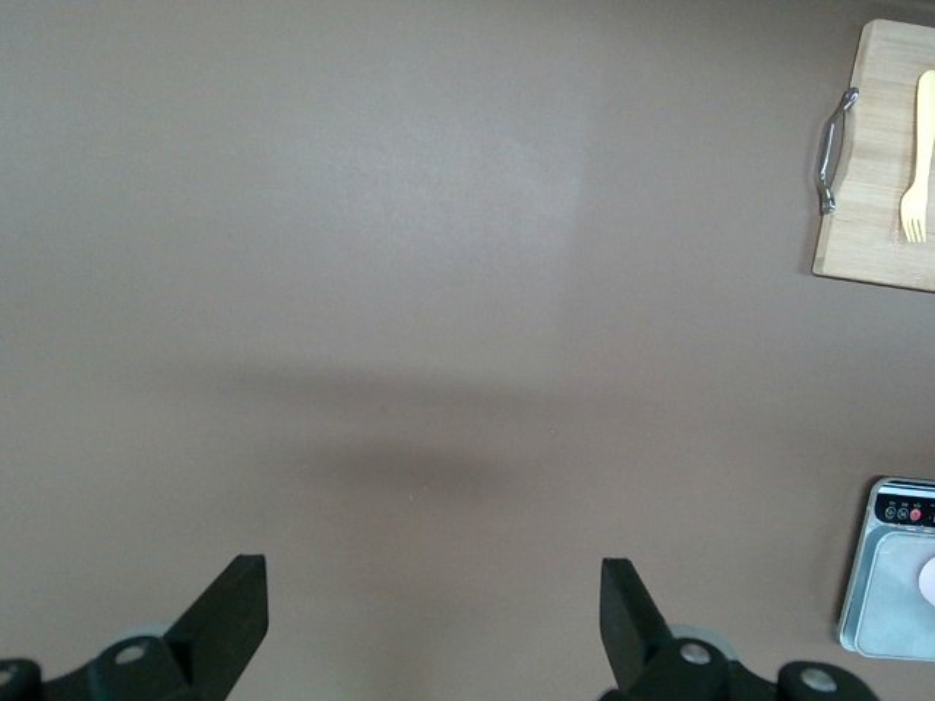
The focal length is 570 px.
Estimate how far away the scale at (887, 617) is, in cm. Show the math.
Real span ≈ 19.6 cm
Edges: (886, 479), (886, 657)
Span in pixels = 657 − 479 = 178 px
Distance = focal length × real span / span in pixels = 570 × 19.6 / 178 = 62.8 cm
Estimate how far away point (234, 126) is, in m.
0.503
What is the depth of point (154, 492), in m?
0.550
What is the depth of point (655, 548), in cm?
60.4
